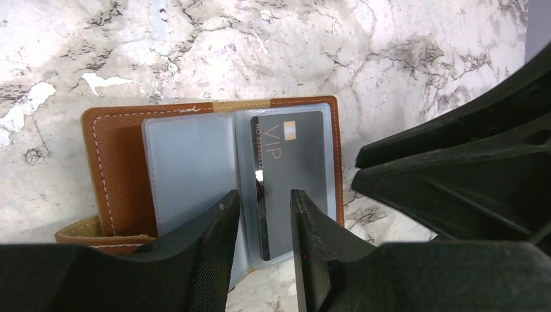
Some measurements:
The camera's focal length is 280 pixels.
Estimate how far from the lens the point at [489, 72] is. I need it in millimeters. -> 384 millimeters
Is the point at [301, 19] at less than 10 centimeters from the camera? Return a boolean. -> false
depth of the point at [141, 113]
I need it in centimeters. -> 12.7 centimeters
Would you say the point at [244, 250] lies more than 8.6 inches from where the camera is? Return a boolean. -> false
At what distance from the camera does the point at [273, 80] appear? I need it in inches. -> 6.9 inches
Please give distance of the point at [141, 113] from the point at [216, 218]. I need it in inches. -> 2.5 inches
